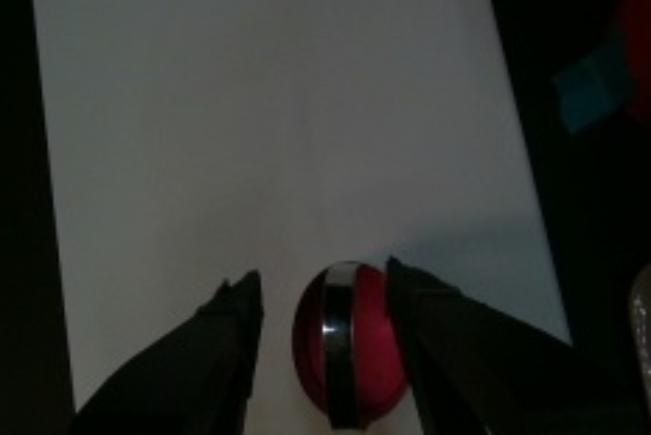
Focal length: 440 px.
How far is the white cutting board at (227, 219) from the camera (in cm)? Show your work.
Real size ~ 27.3 cm
Endpoints: (61, 237), (532, 188)
Apparent size = sqrt((532 - 61)**2 + (237 - 188)**2) = 474 px
Depth = focal length * real size / apparent size = 440 * 27.3 / 474 = 25.3 cm
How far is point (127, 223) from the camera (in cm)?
26.6
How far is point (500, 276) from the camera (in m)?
0.218
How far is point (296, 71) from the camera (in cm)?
24.9
